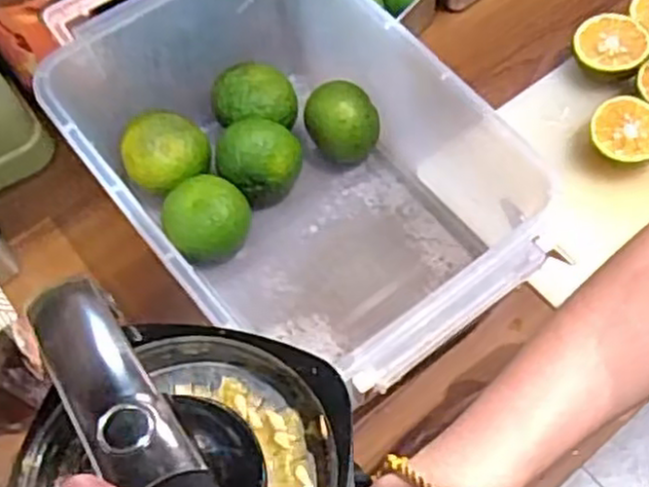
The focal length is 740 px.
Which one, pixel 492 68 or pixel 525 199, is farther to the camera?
pixel 492 68

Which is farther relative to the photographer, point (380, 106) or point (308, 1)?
point (380, 106)

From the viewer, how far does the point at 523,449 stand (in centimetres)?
30.5

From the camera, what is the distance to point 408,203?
682mm

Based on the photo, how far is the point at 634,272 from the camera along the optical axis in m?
0.319

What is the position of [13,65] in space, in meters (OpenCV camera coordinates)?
(-0.269, -0.152, 0.725)

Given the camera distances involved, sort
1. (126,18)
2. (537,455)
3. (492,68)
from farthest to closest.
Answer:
(492,68)
(126,18)
(537,455)

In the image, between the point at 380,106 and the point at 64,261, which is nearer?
the point at 64,261

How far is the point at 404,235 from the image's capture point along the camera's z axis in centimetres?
66.7

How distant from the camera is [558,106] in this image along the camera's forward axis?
28.21 inches

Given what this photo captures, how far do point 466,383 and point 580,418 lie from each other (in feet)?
0.919

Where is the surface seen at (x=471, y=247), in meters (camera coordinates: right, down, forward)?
(0.131, 0.005, 0.648)

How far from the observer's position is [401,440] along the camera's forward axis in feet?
1.875

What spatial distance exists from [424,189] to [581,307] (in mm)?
370

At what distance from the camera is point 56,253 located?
71.4 cm

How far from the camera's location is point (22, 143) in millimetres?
722

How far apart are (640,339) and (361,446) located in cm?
30.5

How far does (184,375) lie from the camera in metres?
0.424

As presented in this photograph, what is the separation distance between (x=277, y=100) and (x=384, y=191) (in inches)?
4.85

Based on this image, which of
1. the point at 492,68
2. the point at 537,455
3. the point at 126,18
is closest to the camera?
the point at 537,455

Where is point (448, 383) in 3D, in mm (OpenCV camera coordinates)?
(101, 114, 589)

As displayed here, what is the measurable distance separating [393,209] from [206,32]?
22.2 centimetres

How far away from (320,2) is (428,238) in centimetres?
23.7
